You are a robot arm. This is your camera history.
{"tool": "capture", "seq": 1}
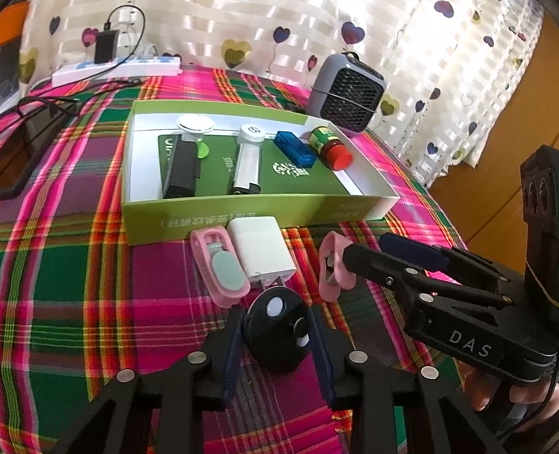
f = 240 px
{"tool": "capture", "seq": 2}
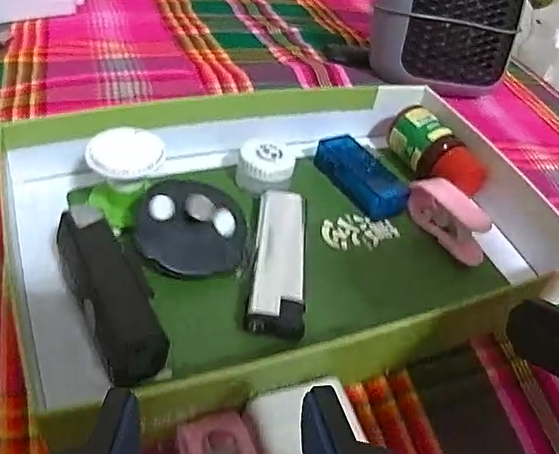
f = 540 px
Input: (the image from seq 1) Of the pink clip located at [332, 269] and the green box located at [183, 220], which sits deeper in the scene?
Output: pink clip
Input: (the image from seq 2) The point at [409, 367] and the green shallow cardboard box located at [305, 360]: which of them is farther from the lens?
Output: point at [409, 367]
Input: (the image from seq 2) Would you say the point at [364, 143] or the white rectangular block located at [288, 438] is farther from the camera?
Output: point at [364, 143]
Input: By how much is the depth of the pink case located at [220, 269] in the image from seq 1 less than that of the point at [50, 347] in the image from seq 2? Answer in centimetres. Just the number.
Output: 5.7
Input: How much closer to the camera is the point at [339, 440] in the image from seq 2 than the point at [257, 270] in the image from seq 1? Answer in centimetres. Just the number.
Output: 3.2
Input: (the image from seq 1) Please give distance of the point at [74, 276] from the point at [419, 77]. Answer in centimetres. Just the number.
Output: 86.6
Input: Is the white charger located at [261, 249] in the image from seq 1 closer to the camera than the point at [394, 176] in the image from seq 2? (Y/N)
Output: Y
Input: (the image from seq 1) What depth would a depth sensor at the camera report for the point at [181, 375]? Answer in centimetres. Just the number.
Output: 6.2
